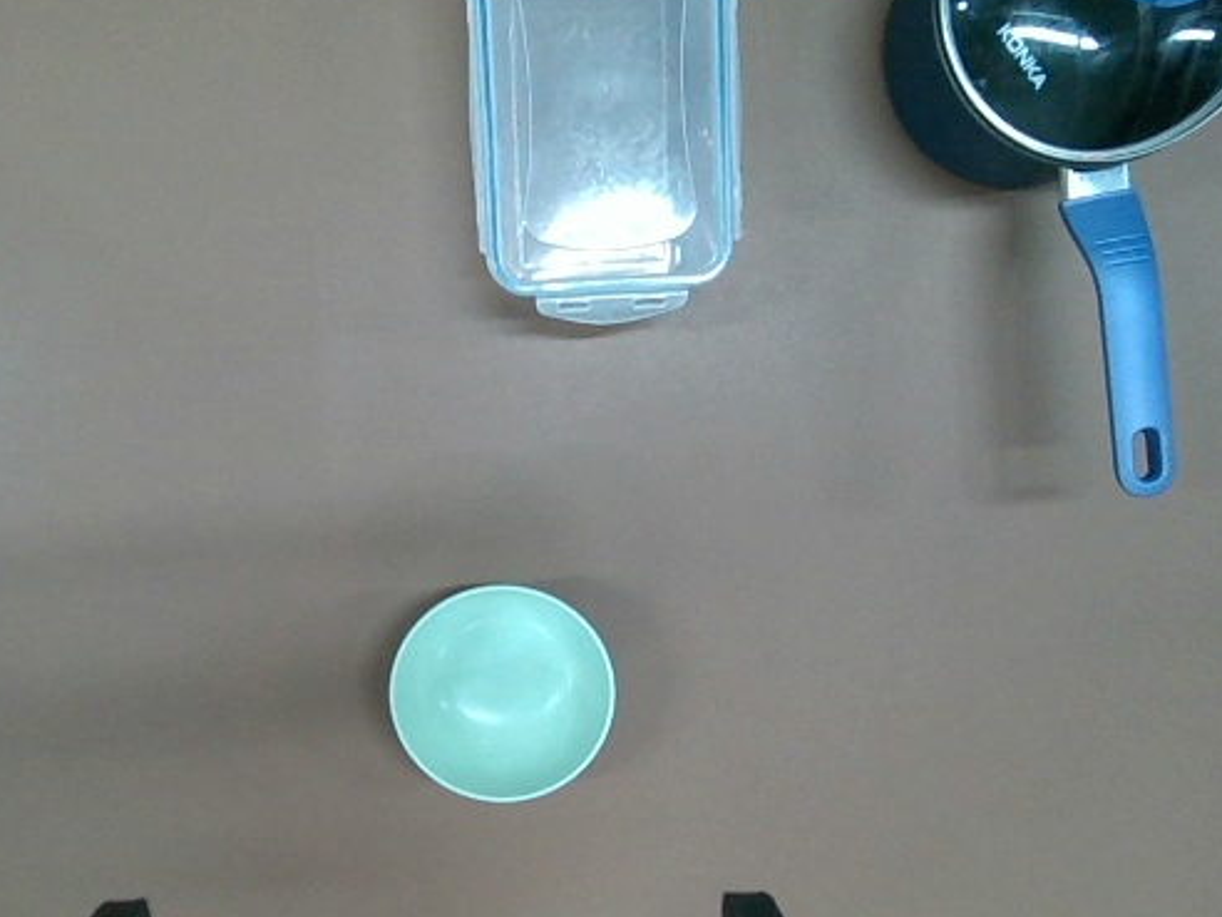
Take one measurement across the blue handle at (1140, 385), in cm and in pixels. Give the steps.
Actual size ≈ 15.5 cm
Endpoints: (1100, 195), (1162, 489)
Size in pixels = √((1162 - 1100)² + (489 - 195)²) = 300 px
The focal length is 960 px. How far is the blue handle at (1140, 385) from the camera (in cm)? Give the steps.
Depth = focal length · actual size / size in pixels = 960 · 15.5 / 300 = 49.6 cm
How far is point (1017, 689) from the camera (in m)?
0.61
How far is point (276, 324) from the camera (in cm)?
58.2
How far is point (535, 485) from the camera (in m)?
0.60
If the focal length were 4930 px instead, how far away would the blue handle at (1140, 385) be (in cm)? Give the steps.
Depth = focal length · actual size / size in pixels = 4930 · 15.5 / 300 = 254.7 cm
